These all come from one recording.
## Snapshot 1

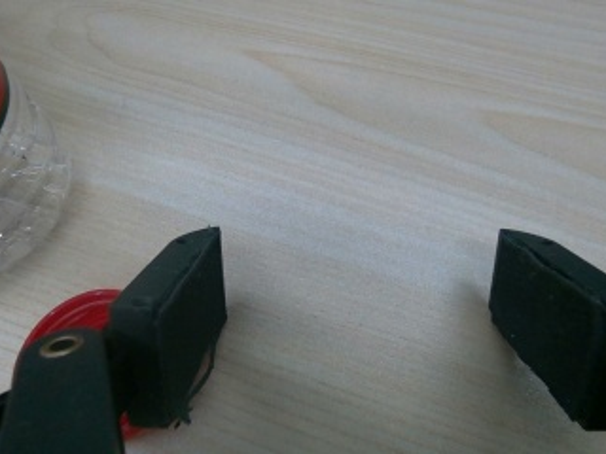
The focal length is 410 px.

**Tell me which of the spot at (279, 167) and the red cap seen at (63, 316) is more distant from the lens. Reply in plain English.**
The spot at (279, 167) is deeper.

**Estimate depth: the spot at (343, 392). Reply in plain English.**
It's 3.8 inches away.

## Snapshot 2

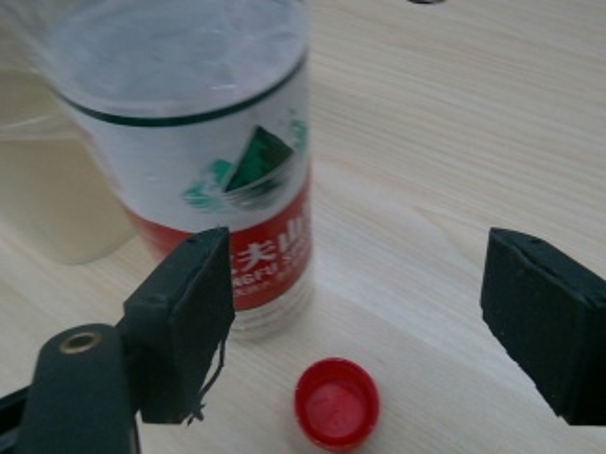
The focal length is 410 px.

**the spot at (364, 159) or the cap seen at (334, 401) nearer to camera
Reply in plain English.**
The cap seen at (334, 401) is closest.

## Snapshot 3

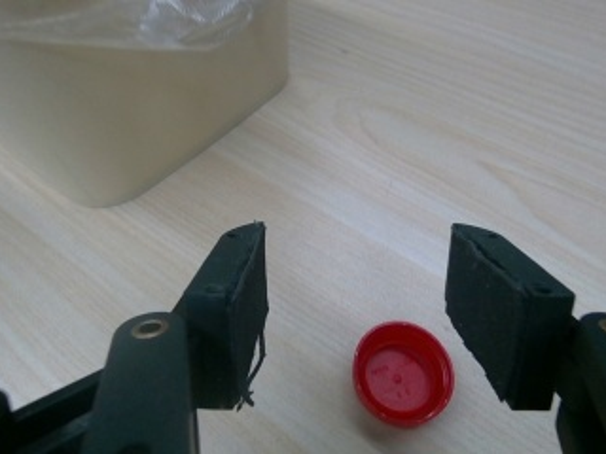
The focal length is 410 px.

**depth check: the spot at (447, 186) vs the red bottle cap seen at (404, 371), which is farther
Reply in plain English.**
The spot at (447, 186), by depth.

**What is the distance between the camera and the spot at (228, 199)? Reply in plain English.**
It's about 7.5 inches away.

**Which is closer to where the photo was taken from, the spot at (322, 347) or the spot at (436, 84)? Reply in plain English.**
Pretty sure it's the spot at (322, 347).

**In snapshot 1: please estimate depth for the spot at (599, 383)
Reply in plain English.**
It's 2.4 inches away.

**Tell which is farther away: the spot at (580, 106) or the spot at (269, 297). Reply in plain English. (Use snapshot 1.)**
Farther: the spot at (580, 106)

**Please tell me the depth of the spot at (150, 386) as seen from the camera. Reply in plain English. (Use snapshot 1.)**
About 2.6 inches from the camera.

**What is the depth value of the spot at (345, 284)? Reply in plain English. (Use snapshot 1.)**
Looks like 4.3 inches.

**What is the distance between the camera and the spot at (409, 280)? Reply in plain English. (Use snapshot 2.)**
Roughly 7.8 inches from the viewpoint.

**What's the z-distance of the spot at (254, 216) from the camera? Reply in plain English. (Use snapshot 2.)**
Close to 4.6 inches.

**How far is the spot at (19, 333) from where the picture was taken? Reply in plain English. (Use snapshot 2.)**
7.5 inches, roughly.

